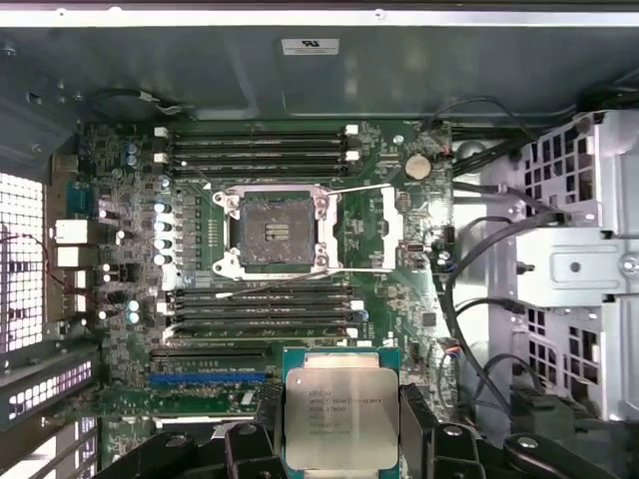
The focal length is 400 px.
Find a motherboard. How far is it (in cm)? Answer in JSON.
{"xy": [258, 239], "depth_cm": 31.5}
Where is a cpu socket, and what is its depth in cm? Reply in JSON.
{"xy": [278, 225], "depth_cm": 31.6}
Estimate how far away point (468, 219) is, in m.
0.34
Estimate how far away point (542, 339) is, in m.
0.31
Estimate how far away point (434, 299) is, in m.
0.32
